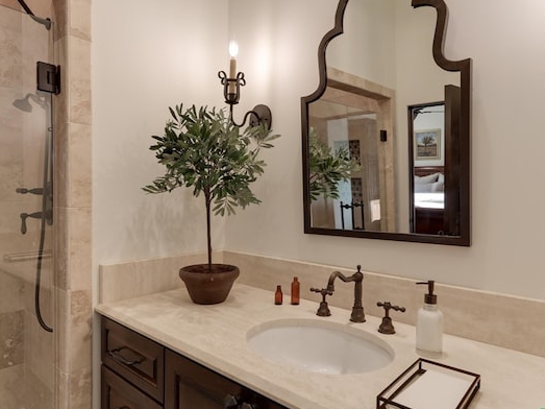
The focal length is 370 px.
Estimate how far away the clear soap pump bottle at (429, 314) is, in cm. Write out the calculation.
Edge pixels: (430, 280), (429, 356)
True span: about 20.6 cm
Span in the image = sqrt((430 - 429)^2 + (356 - 280)^2) = 76 px
Depth = focal length * true span / span in the image = 370 * 20.6 / 76 = 100.3 cm
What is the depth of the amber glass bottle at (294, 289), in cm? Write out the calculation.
Edge pixels: (295, 276), (295, 305)
True span: about 11.2 cm
Span in the image = 305 - 276 = 29 px
Depth = focal length * true span / span in the image = 370 * 11.2 / 29 = 142.9 cm
